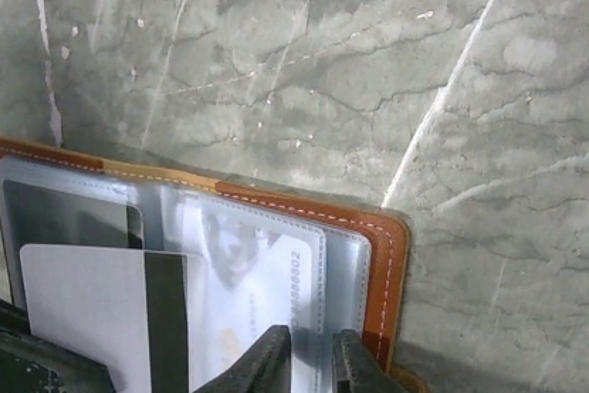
| distance, fingertips to the wallet at (273,256) | 2.5 cm |
